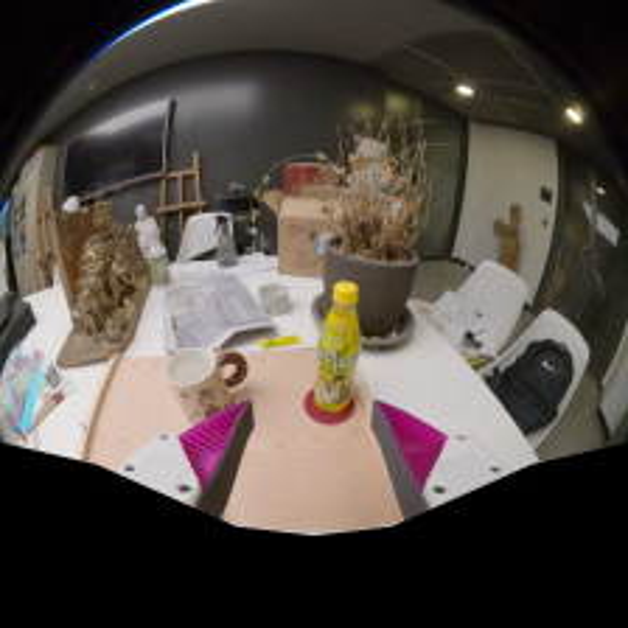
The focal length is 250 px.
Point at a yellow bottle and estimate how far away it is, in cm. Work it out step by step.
Location: (340, 337)
Endpoints: (318, 342), (356, 350)
Apparent span = √((356 - 318)² + (350 - 342)²) = 39 px
Actual span ≈ 5.4 cm
Depth = focal length × actual span / apparent span = 250 × 5.4 / 39 = 34.6 cm
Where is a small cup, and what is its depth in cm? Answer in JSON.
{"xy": [194, 365], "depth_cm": 36.6}
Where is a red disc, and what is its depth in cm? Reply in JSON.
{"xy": [318, 416], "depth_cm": 39.2}
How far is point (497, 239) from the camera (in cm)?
277.4
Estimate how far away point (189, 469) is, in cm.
7.2
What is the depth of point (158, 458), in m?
0.073
